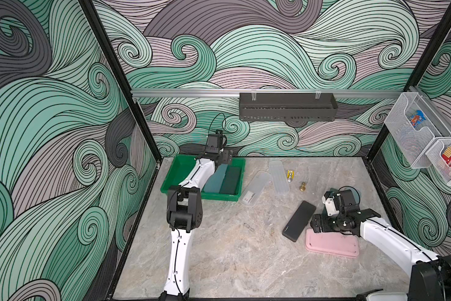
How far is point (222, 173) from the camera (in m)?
1.112
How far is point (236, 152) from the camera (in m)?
1.239
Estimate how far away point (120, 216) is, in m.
0.935
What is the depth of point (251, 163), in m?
1.219
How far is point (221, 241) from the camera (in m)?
0.926
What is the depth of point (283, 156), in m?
1.272
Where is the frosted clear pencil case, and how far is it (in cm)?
(258, 183), 111.9 cm
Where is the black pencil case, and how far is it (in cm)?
(296, 225), 95.6 cm
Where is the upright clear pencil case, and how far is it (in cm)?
(282, 185), 110.7 cm
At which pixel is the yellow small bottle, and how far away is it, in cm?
(290, 174), 110.1 cm
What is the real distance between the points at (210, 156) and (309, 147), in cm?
62.6
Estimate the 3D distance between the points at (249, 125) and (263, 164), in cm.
22.7
